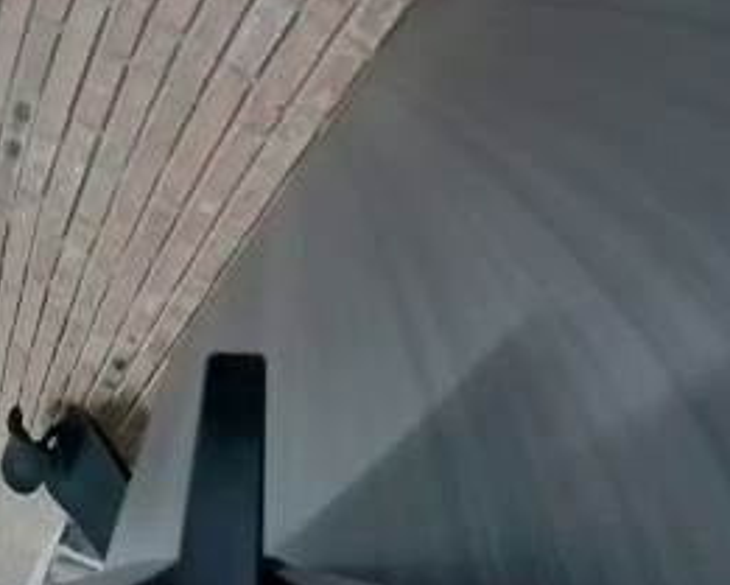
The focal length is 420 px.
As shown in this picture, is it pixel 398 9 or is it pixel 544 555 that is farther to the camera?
pixel 398 9

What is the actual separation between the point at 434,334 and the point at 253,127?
52.9 cm

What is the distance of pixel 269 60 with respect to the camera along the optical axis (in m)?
0.572

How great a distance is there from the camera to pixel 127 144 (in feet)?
1.957

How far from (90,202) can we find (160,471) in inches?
19.47

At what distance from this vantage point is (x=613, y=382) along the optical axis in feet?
0.436

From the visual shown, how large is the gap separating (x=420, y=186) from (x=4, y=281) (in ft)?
2.899

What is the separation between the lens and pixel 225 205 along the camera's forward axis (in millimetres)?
684

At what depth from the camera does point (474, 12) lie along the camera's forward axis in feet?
1.202

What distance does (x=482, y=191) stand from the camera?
240 millimetres

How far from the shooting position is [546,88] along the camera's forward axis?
0.235m

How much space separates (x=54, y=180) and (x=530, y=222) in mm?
744

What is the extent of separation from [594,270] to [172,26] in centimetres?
62.0

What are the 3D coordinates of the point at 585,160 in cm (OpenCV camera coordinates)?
(9.9, -5.8, 18.9)

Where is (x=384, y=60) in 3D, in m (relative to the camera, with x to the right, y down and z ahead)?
(0.038, -0.297, 0.536)

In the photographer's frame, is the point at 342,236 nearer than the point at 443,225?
No

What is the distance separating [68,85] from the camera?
0.525 metres

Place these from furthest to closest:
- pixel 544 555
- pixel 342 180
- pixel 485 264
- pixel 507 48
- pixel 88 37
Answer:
pixel 88 37 → pixel 342 180 → pixel 507 48 → pixel 485 264 → pixel 544 555

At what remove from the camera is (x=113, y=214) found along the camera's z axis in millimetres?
657

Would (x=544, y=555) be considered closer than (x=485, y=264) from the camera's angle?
Yes

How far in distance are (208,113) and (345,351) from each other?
502 millimetres

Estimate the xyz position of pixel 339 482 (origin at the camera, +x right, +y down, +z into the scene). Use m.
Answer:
(-0.009, 0.096, 0.205)

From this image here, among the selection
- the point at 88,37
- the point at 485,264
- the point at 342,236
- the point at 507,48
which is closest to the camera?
the point at 485,264
